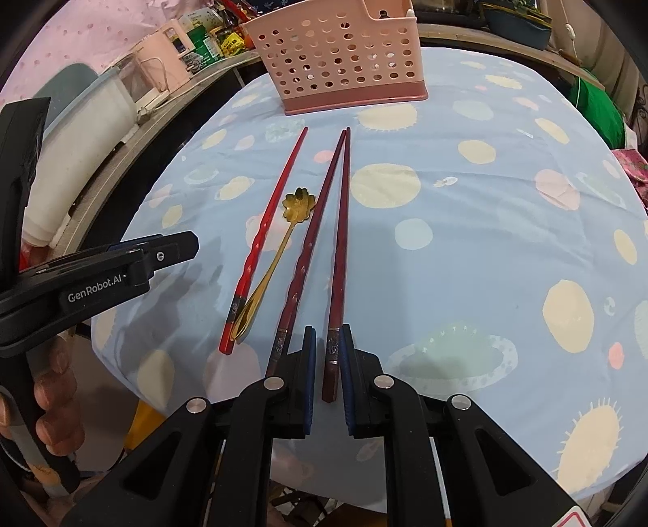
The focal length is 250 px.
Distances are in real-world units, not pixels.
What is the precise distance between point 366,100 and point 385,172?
0.446 feet

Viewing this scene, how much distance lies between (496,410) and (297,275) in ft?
0.470

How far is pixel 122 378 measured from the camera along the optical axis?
17.1cm

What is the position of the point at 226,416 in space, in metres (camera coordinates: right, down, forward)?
(-0.032, 0.047, 0.068)

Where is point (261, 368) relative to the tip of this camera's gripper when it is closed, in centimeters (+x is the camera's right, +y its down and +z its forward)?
(-4.0, 2.1, 1.1)

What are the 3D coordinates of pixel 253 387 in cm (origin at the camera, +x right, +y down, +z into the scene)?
(-2.4, 3.7, 7.3)

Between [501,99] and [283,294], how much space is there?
337 mm

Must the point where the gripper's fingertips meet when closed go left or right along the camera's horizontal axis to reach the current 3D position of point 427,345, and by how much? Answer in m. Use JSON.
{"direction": "right", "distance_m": 0.052}

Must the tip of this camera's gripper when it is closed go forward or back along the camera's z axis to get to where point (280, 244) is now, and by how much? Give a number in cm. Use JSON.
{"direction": "forward", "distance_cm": 5.1}

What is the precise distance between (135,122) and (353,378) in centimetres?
65.9

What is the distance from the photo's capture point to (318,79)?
0.750 ft

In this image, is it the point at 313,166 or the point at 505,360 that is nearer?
the point at 505,360

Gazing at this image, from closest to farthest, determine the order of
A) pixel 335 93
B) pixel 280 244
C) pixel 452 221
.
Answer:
1. pixel 452 221
2. pixel 280 244
3. pixel 335 93

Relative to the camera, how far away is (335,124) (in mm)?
239

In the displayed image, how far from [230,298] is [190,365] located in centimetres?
6.0

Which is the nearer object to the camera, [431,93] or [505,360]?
[505,360]

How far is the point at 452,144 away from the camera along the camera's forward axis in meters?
0.179

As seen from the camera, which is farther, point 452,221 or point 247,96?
point 247,96

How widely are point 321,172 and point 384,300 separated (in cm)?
12.7

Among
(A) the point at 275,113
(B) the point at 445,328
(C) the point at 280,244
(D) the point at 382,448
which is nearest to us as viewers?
(D) the point at 382,448

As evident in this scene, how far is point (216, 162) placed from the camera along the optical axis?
10.81 inches

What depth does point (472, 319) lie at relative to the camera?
0.119 meters

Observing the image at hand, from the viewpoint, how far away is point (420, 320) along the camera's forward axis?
5.03 inches

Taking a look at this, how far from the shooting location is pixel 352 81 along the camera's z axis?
0.223m

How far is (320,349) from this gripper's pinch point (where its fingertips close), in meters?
0.010

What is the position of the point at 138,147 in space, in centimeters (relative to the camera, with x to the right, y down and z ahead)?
(-33.1, -22.0, 31.0)

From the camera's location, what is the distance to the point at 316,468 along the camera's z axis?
10.3 centimetres
